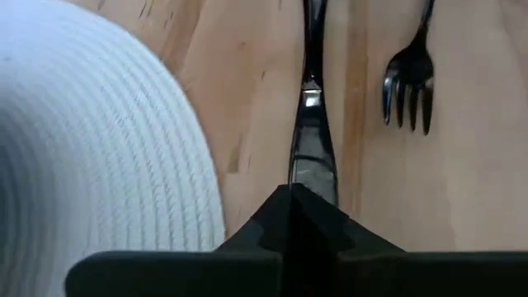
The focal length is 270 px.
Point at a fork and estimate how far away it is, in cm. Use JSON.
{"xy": [409, 73], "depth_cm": 11.4}
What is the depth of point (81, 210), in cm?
10.0
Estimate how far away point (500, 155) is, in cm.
9.7
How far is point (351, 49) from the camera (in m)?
0.121
